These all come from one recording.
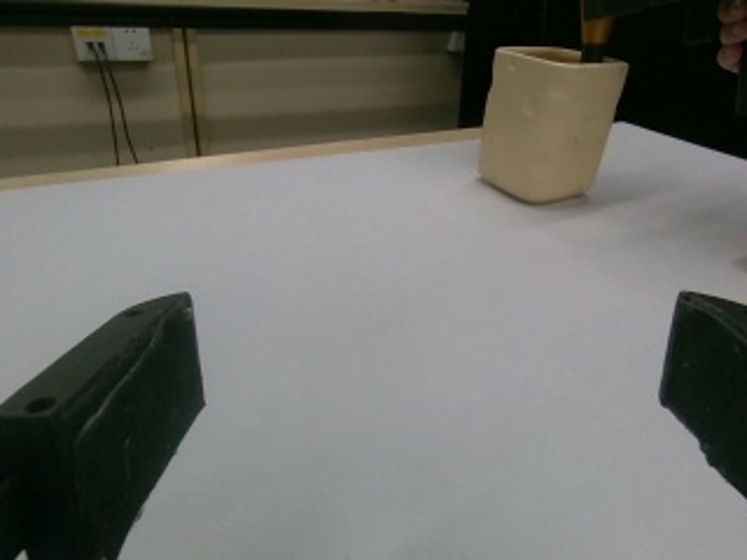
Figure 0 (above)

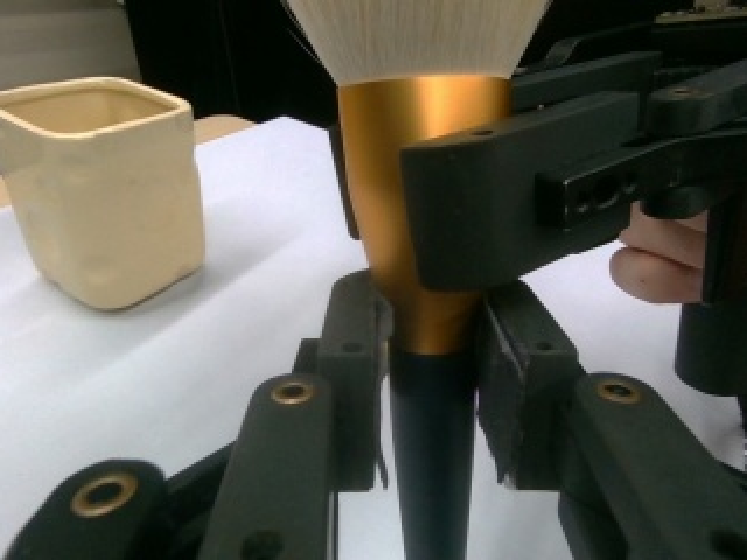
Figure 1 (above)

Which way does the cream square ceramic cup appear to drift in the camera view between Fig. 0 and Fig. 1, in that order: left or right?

left

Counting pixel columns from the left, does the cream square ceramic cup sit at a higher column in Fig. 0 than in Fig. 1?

yes

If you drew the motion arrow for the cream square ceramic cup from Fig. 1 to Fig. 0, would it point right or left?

right

